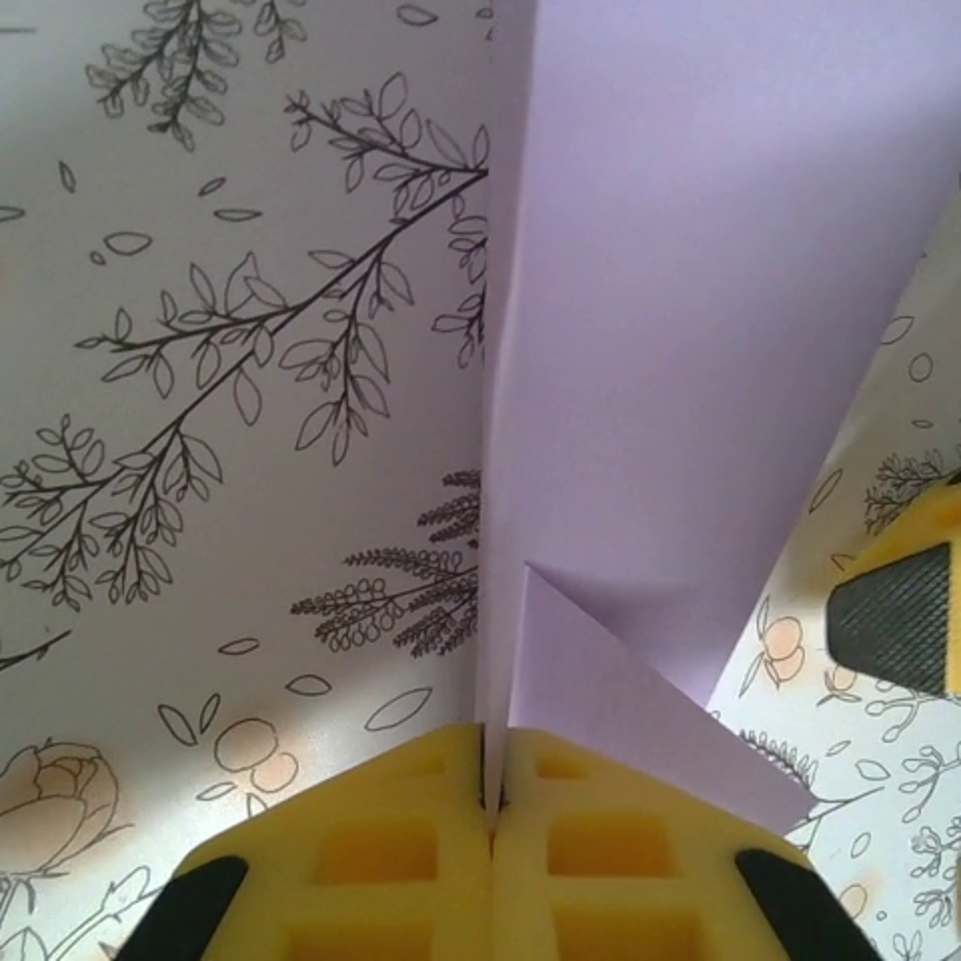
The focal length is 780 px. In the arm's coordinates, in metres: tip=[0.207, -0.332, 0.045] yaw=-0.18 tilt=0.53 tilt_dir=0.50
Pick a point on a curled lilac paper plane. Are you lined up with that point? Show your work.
Curled lilac paper plane: at (729, 171)
Where the gripper would land: (408, 682)
Gap right in the picture ≈ 0.044 m
Gap up in the picture ≈ 0.075 m
Picture right, in the arm's axes = (cos(yaw), sin(yaw)) = (cos(-0.18), sin(-0.18)) = (0.984, -0.179)
Picture up, in the arm's axes = (-sin(yaw), cos(yaw)) = (0.179, 0.984)
Move = gap right × picture right + gap up × picture up = 0.044 × (0.984, -0.179) + 0.075 × (0.179, 0.984) = (0.057, 0.066) m
New position = tip + move = (0.207, -0.332) + (0.057, 0.066) = (0.264, -0.266) m
Length of the move = √(0.057² + 0.066²) = 0.087 m
Lined up (within 0.02 m)? 0.087 ≥ 0.02, so no
